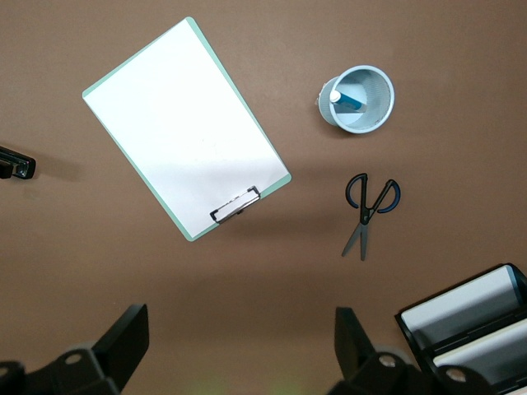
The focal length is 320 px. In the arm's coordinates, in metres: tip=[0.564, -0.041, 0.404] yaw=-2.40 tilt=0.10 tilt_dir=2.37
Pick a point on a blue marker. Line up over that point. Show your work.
Blue marker: pixel (338, 98)
Where the gripper would land: (255, 184)
Offset right in the picture ≈ 0.112 m
Offset up in the picture ≈ 0.132 m
Picture right, in the arm's axes = (cos(yaw), sin(yaw)) = (cos(-2.40), sin(-2.40)) = (-0.737, -0.675)
Picture up, in the arm's axes = (-sin(yaw), cos(yaw)) = (0.675, -0.737)
Move = offset right · picture right + offset up · picture up = 0.112 · (-0.737, -0.675) + 0.132 · (0.675, -0.737) = (0.007, -0.173) m
New position = tip + move = (0.564, -0.041) + (0.007, -0.173) = (0.571, -0.214) m
Distance to move = √(0.007² + (-0.173)²) = 0.173 m
Lined up to begin with (within 0.02 m)? 0.173 ≥ 0.02, so no
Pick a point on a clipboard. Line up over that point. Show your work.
Clipboard: pixel (169, 106)
Where the gripper would land: (255, 184)
Offset right in the picture ≈ -0.141 m
Offset up in the picture ≈ 0.133 m
Picture right, in the arm's axes = (cos(yaw), sin(yaw)) = (cos(-2.40), sin(-2.40)) = (-0.737, -0.675)
Picture up, in the arm's axes = (-sin(yaw), cos(yaw)) = (0.675, -0.737)
Move = offset right · picture right + offset up · picture up = -0.141 · (-0.737, -0.675) + 0.133 · (0.675, -0.737) = (0.194, -0.003) m
New position = tip + move = (0.564, -0.041) + (0.194, -0.003) = (0.758, -0.044) m
Distance to move = √(0.194² + (-0.003)²) = 0.194 m
Lined up to begin with (within 0.02 m)? 0.194 ≥ 0.02, so no
